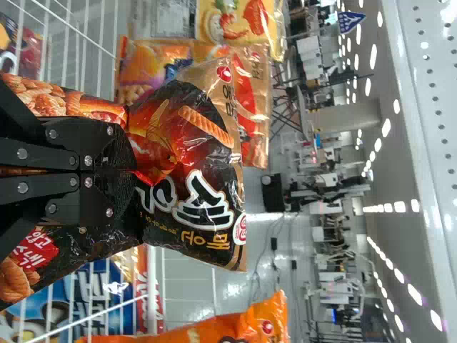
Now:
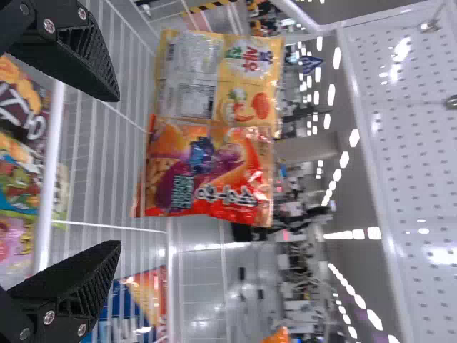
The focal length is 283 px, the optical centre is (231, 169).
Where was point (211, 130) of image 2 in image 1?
[192, 50]
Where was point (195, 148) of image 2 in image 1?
[170, 71]
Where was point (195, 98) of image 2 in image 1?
[173, 12]
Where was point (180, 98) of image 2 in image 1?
[155, 13]
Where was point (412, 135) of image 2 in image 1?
out of view
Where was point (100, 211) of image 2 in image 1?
hidden
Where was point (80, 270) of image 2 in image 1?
on the gripper
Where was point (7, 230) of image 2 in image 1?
out of view
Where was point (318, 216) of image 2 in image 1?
[355, 186]
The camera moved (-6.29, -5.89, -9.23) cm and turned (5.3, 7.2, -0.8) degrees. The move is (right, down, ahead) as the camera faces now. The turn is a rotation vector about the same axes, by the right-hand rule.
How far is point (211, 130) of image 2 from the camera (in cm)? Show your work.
In image 1: (192, 50)
Lens distortion: small
Corrected for the turn = (192, 50) rotated by (-5.3, -7.2, 0.8) degrees = (158, 76)
Disparity in y = 76 − 130 = -54 px
Pixels from centre = 76 − 169 = -93 px
Depth = (focal length × move down − pixels from centre × move ahead) ÷ disparity = (283 × (-5.89) − (-93) × (-9.23)) ÷ (-54) = (-1666.87 − 858.39) ÷ (-54) = -2525.26 ÷ (-54) = 46.8 cm
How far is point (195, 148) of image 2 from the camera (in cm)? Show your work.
In image 1: (170, 71)
Lens distortion: small
Corrected for the turn = (170, 71) rotated by (-5.3, -7.2, 0.8) degrees = (135, 96)
Disparity in x = 135 − 195 = -60 px
Pixels from centre = 135 − 231 = -96 px
Depth = (focal length × move right − pixels from centre × move ahead) ÷ disparity = (283 × (-6.29) − (-96) × (-9.23)) ÷ (-60) = (-1780.07 − 886.08) ÷ (-60) = -2666.15 ÷ (-60) = 44.4 cm
